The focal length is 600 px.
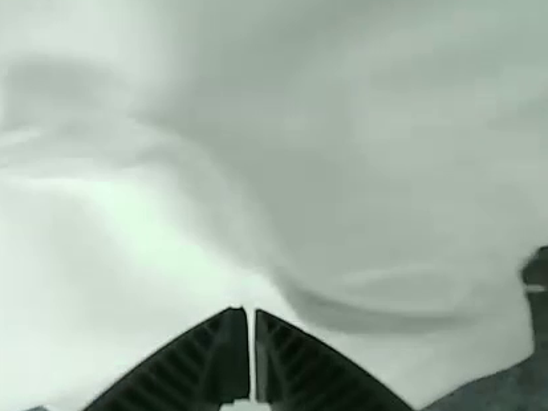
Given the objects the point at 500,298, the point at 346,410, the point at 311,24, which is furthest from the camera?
the point at 500,298

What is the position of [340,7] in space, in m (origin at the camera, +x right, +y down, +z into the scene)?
(0.013, -0.039, 0.121)

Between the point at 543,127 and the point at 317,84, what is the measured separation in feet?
0.17

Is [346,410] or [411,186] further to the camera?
[411,186]

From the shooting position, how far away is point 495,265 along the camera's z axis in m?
0.15

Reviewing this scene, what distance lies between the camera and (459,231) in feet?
0.47

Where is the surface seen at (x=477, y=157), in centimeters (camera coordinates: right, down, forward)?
(4.7, -1.1, 13.8)

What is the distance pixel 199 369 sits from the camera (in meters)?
0.11

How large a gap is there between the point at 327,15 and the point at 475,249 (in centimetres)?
6.7

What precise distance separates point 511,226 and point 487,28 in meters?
0.05

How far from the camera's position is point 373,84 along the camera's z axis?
12.8 centimetres

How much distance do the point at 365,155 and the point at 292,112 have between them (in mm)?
19

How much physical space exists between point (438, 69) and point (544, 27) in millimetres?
22

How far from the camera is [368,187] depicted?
0.446 feet

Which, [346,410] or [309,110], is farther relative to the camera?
[309,110]

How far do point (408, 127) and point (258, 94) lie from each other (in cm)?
3.4

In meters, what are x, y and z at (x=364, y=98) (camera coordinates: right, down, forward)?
(0.019, -0.023, 0.129)

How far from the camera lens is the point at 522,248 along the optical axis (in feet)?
0.48

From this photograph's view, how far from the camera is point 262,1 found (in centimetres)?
11.8

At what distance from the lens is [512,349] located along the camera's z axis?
15.7 centimetres

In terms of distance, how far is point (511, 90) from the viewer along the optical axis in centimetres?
13.1

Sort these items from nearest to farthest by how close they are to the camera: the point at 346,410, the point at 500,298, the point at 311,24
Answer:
1. the point at 346,410
2. the point at 311,24
3. the point at 500,298
